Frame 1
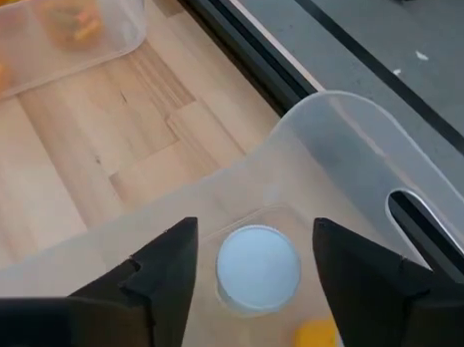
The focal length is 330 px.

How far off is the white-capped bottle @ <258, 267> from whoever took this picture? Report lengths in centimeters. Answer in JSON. {"estimate_cm": 9.6}
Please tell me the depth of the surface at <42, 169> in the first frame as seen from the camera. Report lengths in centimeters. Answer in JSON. {"estimate_cm": 18.3}
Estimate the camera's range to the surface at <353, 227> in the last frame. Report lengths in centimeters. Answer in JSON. {"estimate_cm": 17.7}
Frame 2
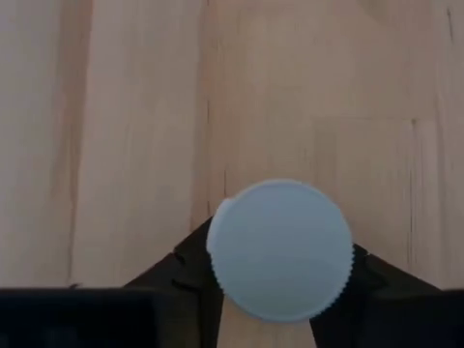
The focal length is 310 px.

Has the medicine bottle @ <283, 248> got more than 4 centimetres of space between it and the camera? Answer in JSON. {"estimate": true}
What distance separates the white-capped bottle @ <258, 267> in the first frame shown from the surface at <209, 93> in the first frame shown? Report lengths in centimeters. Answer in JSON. {"estimate_cm": 14.4}
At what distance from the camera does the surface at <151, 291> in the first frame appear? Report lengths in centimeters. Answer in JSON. {"estimate_cm": 6.1}
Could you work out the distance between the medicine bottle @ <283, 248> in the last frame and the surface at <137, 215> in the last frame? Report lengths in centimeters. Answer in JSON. {"estimate_cm": 8.1}
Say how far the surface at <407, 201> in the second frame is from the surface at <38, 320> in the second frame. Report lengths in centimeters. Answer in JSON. {"estimate_cm": 12.7}
